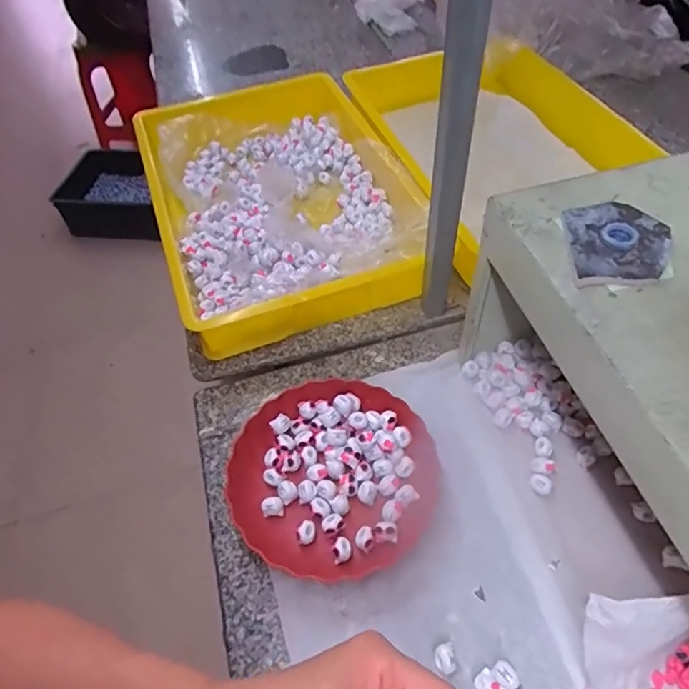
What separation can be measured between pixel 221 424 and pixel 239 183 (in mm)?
499

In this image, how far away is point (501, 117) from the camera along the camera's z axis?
1060 millimetres

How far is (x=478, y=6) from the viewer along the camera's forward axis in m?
0.460

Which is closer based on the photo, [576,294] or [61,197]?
[576,294]

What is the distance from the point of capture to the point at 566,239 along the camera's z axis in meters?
0.474

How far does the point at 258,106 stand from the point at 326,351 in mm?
625

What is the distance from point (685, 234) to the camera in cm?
47.6

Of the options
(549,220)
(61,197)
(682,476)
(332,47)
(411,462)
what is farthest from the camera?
(61,197)

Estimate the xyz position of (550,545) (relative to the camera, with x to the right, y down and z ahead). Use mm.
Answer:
(229, 224, 578)

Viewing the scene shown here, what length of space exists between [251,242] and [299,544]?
46.7 cm

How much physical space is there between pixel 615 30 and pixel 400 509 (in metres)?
1.242

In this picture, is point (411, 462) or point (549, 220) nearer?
point (549, 220)

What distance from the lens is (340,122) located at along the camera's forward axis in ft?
3.496

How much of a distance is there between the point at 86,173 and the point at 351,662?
2732mm

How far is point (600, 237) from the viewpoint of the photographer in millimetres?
469

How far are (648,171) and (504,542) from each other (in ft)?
1.411

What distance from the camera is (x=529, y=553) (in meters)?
0.578

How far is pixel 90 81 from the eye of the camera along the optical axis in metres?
2.409

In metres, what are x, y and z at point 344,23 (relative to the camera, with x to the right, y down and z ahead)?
(0.001, -0.895, 1.452)

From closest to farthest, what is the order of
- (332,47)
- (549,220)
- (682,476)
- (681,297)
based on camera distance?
(682,476) < (681,297) < (549,220) < (332,47)

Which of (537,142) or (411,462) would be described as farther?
(537,142)

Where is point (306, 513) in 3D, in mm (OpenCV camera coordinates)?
(-46, 203, 623)

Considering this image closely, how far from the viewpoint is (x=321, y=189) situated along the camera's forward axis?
994 millimetres
